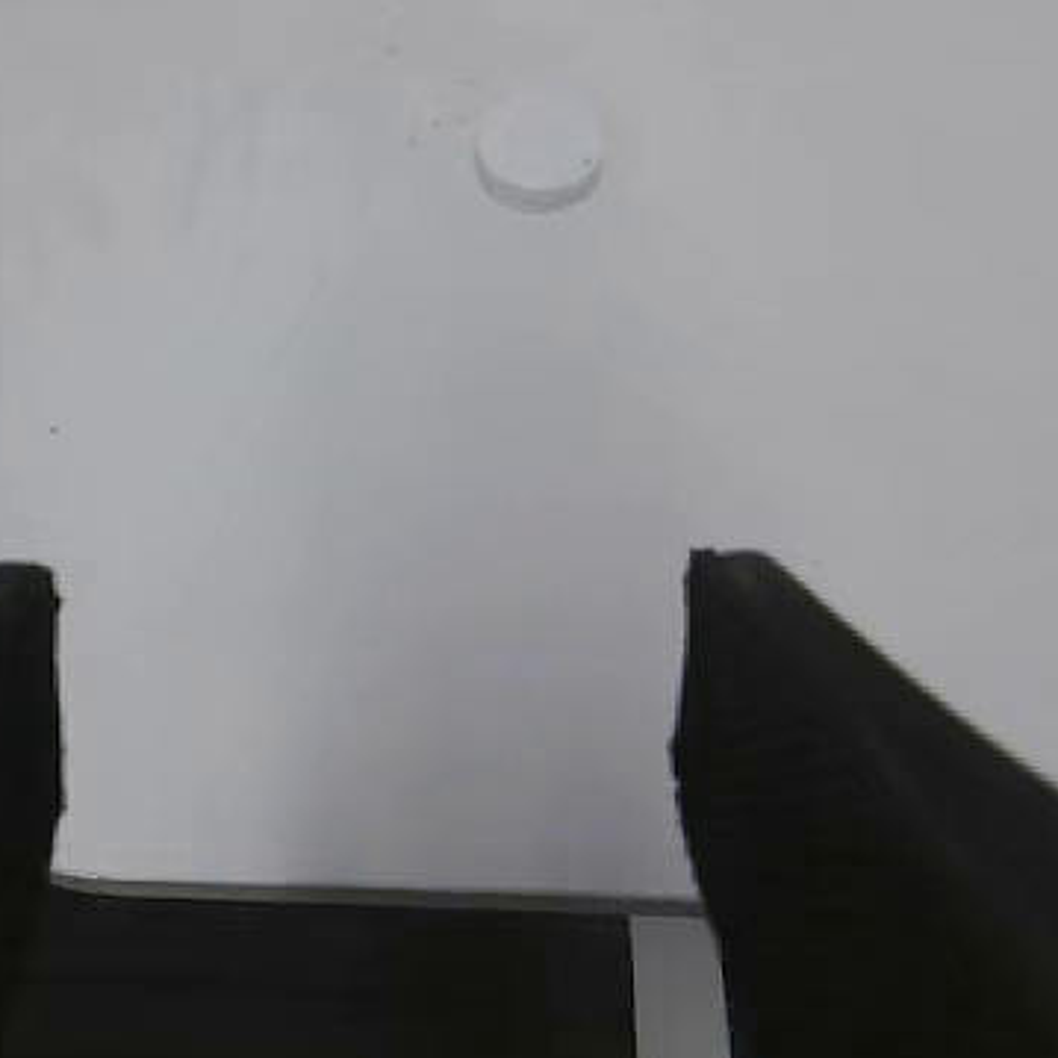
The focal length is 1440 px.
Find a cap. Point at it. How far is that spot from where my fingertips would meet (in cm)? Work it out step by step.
Where the fingertips would meet: at (373, 668), depth ~ 12.1 cm
Cap: at (543, 151), depth ~ 45.1 cm
Ahead = object depth - fingertip depth = 45.1 - 12.1 = 33.0 cm
Right of the fingertips ~ 5.0 cm
Down from the fingertips ~ -9.2 cm
Total distance = sqrt(ahead**2 + right**2 + down**2) = sqrt(33.0**2 + 5.0**2 + (-9.2)**2) = 34.6 cm
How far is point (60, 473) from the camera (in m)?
0.39
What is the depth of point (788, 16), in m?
0.49
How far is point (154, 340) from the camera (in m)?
0.41
